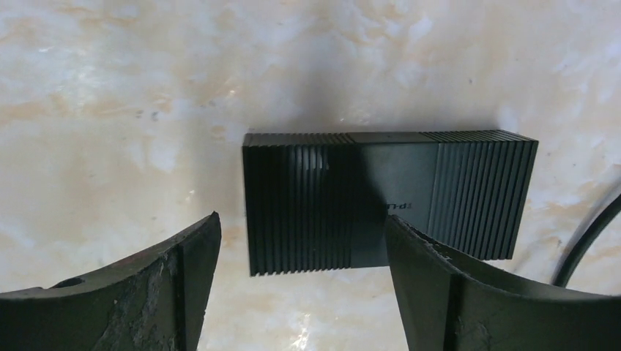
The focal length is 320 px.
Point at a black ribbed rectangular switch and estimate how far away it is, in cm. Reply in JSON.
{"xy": [388, 197], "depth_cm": 15.1}
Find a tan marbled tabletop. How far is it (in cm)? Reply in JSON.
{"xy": [109, 88], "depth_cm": 14.6}
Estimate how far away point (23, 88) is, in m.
0.142
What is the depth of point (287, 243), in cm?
15.1
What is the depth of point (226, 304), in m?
0.189
